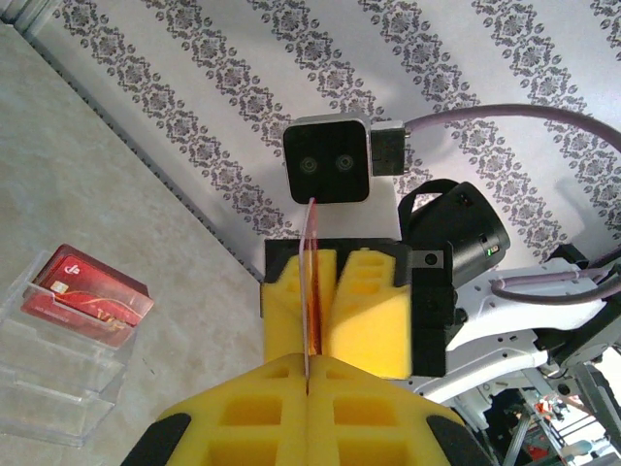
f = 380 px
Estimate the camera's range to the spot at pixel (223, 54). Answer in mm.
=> 652 millimetres
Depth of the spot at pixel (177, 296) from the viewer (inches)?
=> 20.4 inches
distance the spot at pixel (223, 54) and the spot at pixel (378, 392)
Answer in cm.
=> 68.9 centimetres
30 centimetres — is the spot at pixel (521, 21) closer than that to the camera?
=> no
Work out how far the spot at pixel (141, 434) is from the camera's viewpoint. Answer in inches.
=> 14.0 inches
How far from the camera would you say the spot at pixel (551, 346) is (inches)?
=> 16.1 inches
